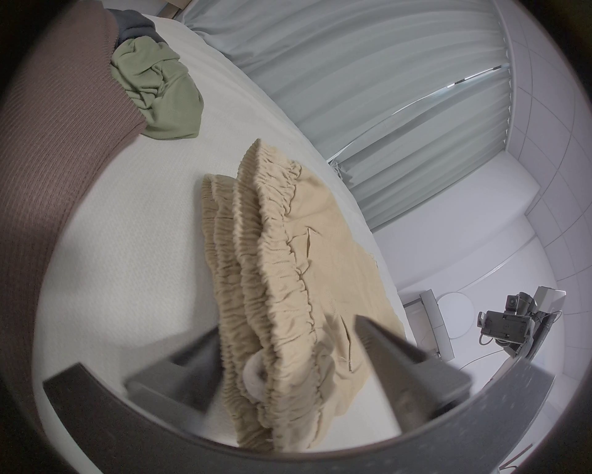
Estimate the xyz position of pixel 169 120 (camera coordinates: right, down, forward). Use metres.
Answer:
(-0.094, -0.087, 0.082)

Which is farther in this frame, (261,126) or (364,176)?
(364,176)

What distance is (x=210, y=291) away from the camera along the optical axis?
81 millimetres

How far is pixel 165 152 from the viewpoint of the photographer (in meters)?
0.089

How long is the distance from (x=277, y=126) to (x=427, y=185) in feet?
6.449

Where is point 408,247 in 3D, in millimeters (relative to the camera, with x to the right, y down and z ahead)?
(1435, 135, 1784)

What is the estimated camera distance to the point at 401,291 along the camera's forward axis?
6.565 feet

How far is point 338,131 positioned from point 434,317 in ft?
7.840

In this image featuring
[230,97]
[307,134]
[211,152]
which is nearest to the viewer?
[211,152]

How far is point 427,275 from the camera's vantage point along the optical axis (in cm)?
165.9

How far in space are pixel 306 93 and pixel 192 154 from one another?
3.568ft

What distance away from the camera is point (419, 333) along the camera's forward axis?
69.18 inches

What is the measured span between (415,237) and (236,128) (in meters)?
2.241

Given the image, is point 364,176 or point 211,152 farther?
point 364,176

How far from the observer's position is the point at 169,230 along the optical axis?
0.075 metres

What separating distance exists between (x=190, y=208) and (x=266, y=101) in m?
0.749

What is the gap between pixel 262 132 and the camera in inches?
10.79

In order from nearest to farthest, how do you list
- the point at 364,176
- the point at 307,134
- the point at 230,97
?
1. the point at 230,97
2. the point at 307,134
3. the point at 364,176

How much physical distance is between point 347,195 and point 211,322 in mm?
1065

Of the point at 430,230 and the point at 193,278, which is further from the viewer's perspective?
the point at 430,230

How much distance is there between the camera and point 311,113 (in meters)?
0.910

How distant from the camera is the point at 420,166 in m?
1.311

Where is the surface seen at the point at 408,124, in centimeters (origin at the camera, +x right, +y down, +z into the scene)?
(91.3, -91.1, 95.6)
